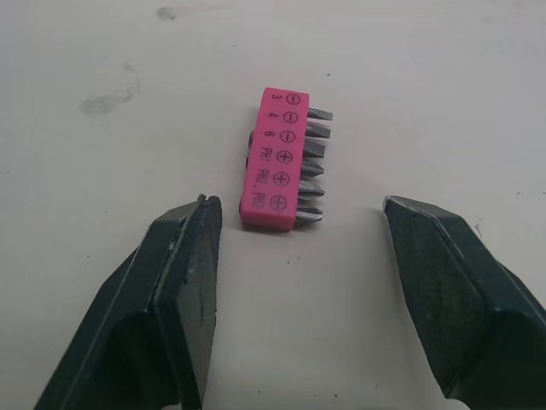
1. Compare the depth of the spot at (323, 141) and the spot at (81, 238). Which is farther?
The spot at (323, 141) is farther.
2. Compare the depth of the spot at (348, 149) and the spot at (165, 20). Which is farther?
The spot at (165, 20) is farther.
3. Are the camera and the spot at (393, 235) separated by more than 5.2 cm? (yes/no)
yes
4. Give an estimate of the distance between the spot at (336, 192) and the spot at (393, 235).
It's about 2.2 cm.
